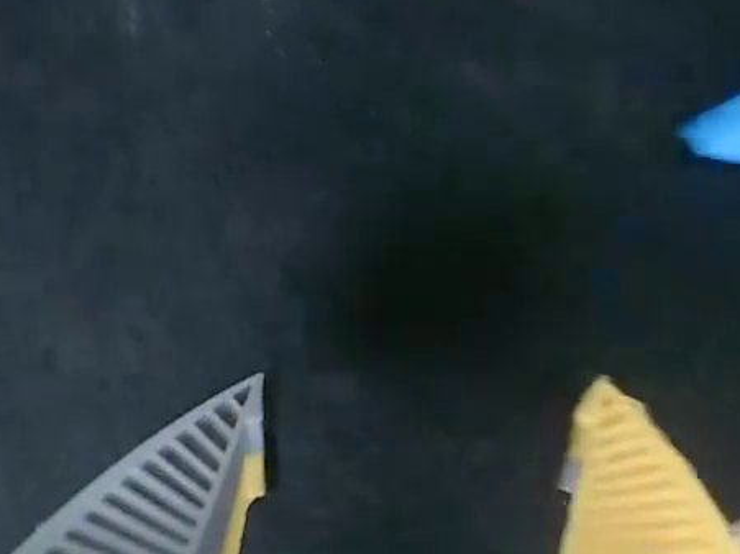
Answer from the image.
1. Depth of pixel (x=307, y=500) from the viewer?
16.1 centimeters
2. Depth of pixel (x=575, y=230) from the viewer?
11.9 centimeters
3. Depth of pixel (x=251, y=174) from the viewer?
11.4 centimeters
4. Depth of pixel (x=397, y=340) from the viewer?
13.3 centimeters
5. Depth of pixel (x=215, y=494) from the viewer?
9.3 centimeters
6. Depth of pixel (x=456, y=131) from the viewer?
10.9 centimeters
